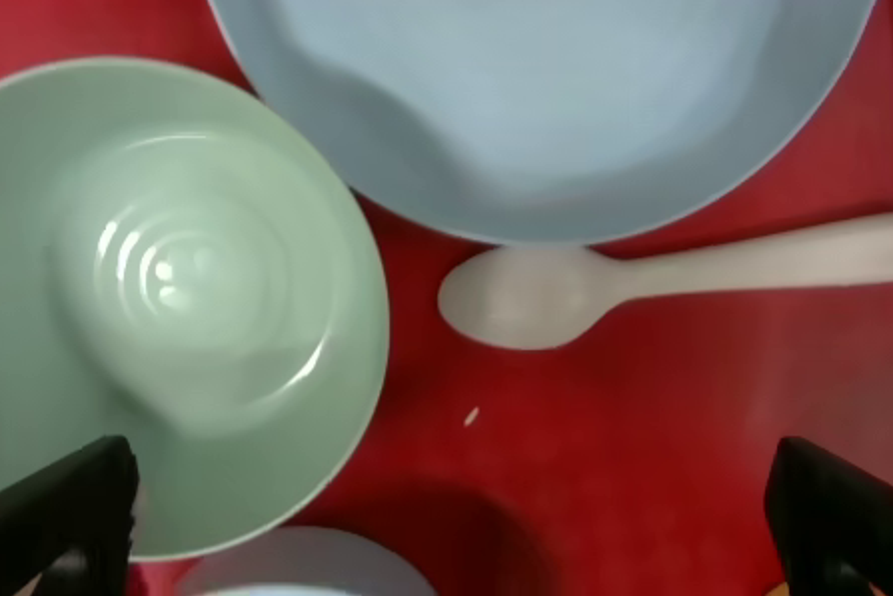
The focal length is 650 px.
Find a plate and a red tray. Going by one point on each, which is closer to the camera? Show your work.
Plate: at (538, 39), depth ≈ 19.0 cm
Red tray: at (698, 459), depth ≈ 21.5 cm
Comparison: 19.0 < 21.5
Answer: plate
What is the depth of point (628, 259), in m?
0.204
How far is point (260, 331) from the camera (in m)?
0.196
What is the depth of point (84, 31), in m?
0.182
